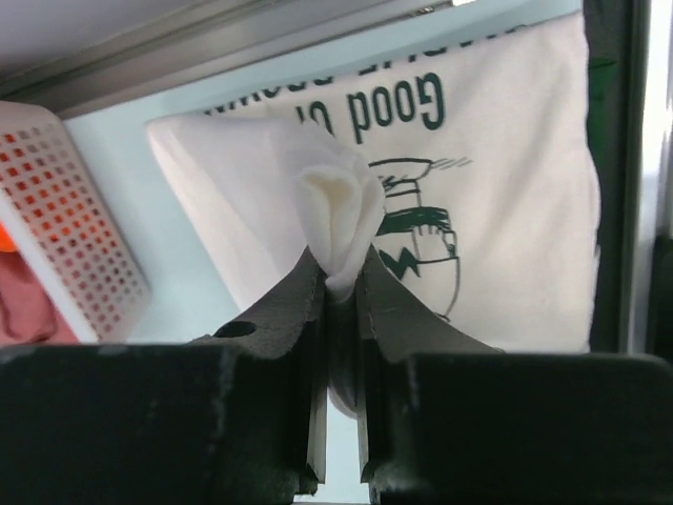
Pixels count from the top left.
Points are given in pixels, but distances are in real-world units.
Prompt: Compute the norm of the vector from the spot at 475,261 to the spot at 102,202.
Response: My estimate is 31.1 centimeters.

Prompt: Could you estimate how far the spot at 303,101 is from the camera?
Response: 26.0 centimeters.

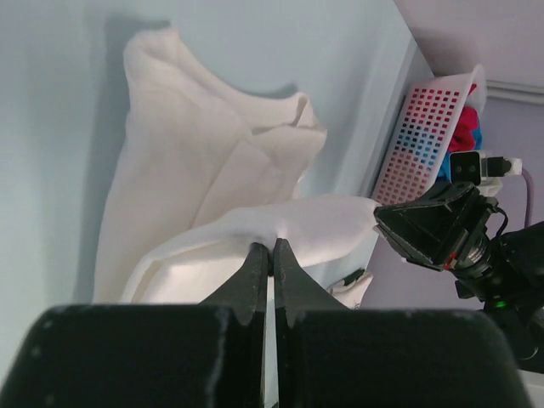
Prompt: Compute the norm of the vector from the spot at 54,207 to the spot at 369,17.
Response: My estimate is 39.4 centimeters.

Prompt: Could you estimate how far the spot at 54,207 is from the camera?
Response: 18.8 centimeters.

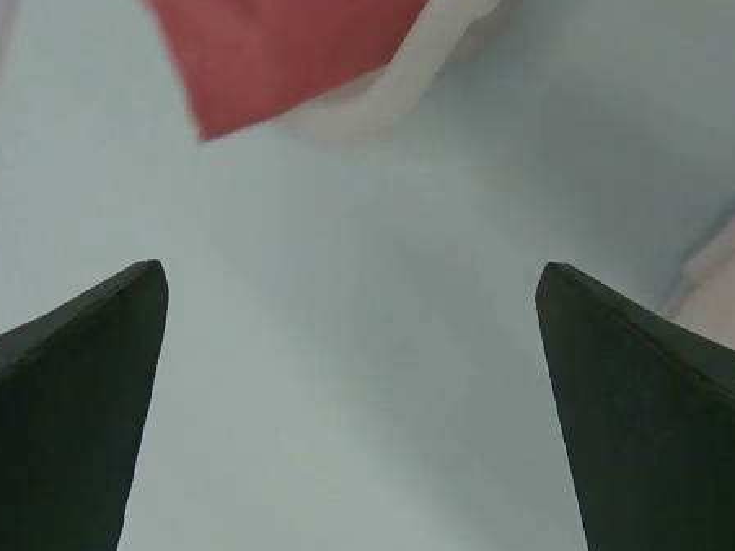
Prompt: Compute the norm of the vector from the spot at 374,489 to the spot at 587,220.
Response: My estimate is 17.2 centimeters.

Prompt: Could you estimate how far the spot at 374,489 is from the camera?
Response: 33.0 centimeters.

